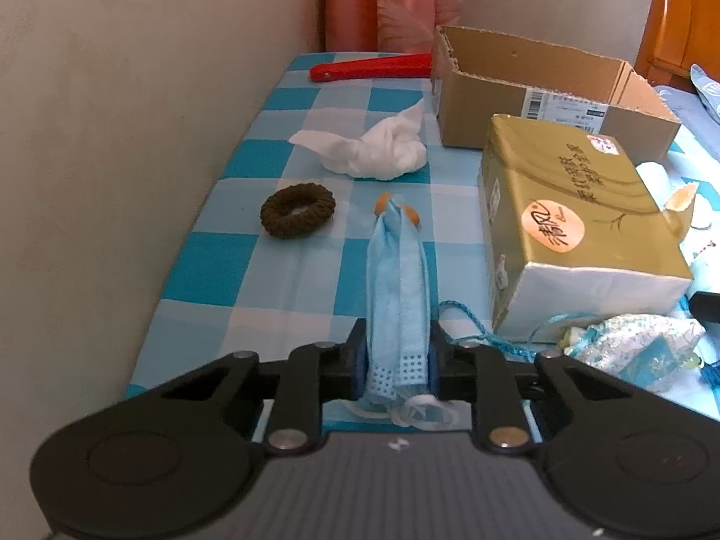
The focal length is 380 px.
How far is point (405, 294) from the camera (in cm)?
13.3
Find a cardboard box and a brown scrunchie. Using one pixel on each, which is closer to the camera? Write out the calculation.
Cardboard box: pixel (580, 244), depth ≈ 14.6 cm
Brown scrunchie: pixel (286, 224), depth ≈ 21.7 cm
Compare the depths: 14.6 < 21.7
Answer: cardboard box
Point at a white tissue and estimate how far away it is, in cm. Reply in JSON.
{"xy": [390, 151], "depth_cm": 25.0}
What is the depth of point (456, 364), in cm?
9.8
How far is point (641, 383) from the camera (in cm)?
14.8
